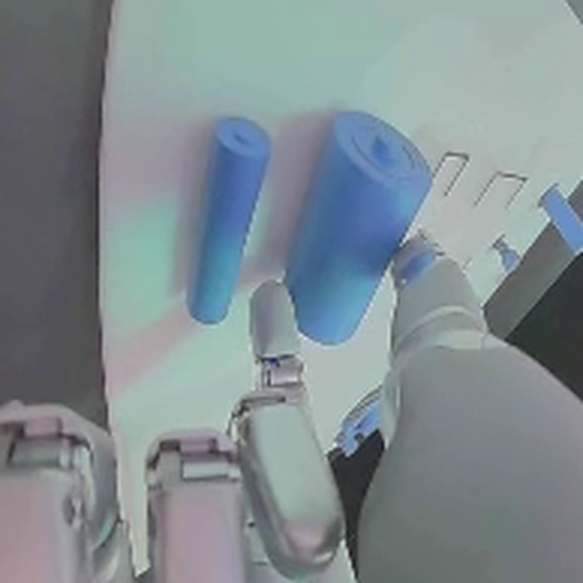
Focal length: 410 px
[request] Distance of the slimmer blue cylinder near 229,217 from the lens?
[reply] Approx. 4.0 in.
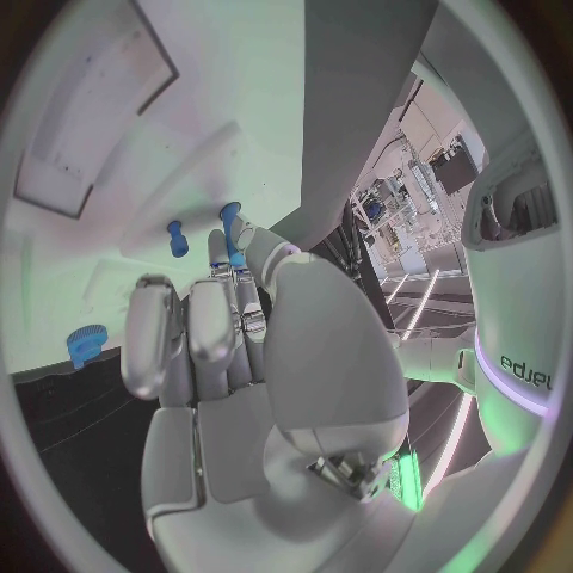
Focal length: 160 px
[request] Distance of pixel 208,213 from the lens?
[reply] Approx. 4.7 in.
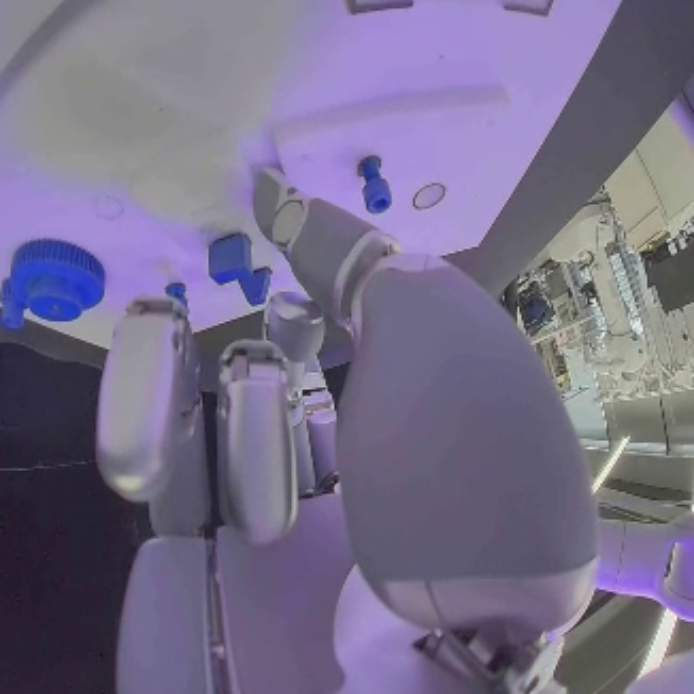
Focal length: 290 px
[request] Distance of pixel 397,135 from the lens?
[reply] Approx. 4.5 in.
